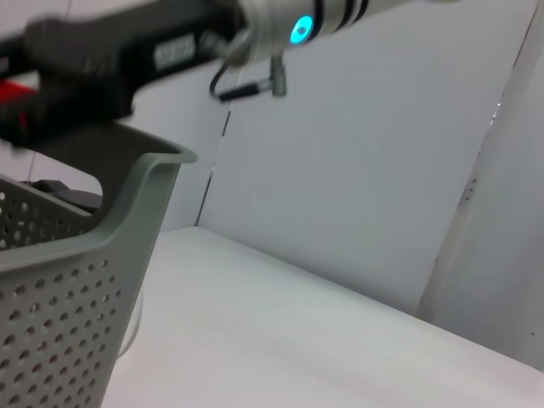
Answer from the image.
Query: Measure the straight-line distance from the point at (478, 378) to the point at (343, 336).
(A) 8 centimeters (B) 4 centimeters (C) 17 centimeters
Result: (C) 17 centimeters
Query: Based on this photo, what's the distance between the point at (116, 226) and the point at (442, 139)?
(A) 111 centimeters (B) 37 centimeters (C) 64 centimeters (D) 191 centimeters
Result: (C) 64 centimeters
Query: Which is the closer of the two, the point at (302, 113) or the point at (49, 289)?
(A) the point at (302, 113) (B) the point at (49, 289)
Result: (B) the point at (49, 289)
